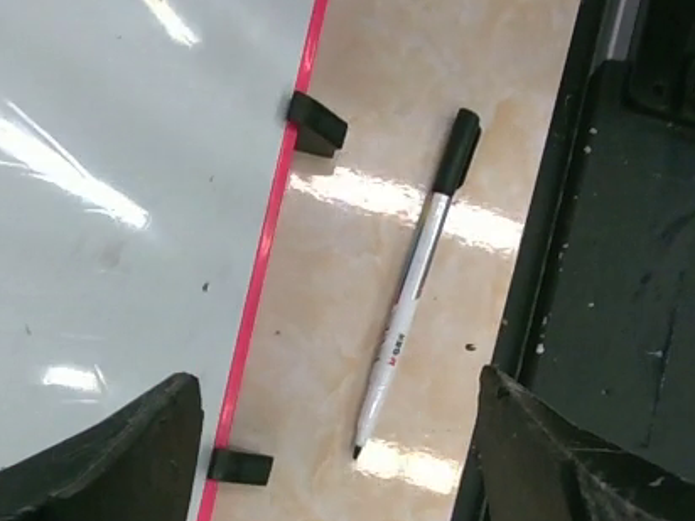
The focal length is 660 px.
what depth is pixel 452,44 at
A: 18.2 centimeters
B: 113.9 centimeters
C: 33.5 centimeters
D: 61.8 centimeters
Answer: C
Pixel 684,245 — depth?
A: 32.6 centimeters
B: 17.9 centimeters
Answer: A
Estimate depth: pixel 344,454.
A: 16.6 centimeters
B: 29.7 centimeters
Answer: B
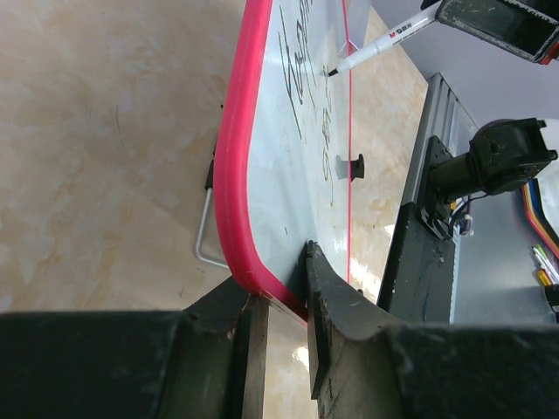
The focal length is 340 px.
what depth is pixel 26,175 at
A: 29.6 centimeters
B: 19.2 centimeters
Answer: B
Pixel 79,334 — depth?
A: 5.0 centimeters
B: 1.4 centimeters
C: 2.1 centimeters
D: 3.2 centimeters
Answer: D
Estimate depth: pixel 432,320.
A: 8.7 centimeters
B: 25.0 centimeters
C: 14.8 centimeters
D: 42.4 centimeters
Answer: D
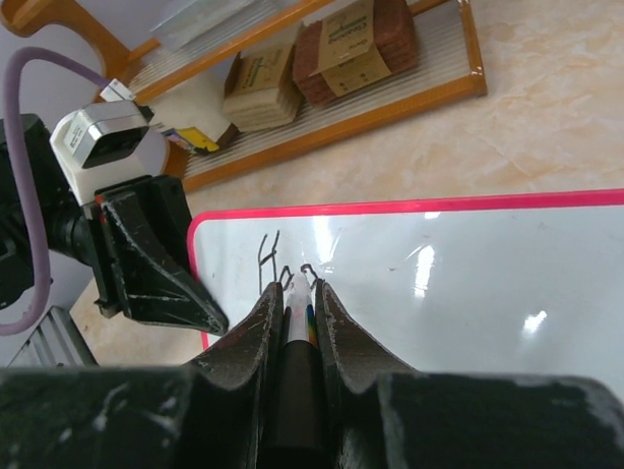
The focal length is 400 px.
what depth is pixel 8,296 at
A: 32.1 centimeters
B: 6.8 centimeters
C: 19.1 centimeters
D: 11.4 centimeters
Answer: A
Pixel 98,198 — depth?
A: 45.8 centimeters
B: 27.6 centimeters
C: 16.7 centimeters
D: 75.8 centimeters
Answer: B
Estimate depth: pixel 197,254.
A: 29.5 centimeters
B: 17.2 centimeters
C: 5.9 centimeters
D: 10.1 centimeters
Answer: A
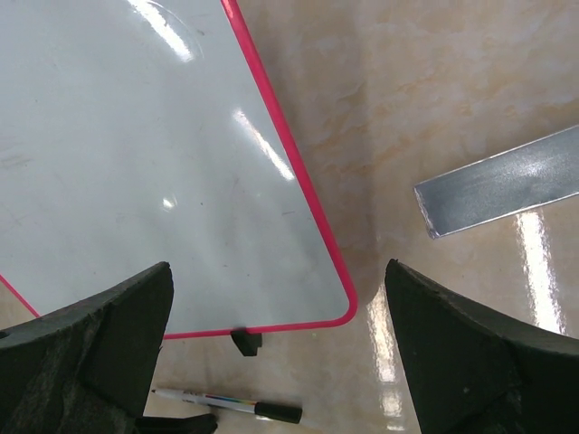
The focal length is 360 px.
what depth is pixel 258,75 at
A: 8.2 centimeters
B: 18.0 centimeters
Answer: B
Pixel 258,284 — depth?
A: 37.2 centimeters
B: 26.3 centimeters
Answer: B
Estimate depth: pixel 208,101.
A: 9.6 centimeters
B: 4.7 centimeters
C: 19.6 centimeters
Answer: C
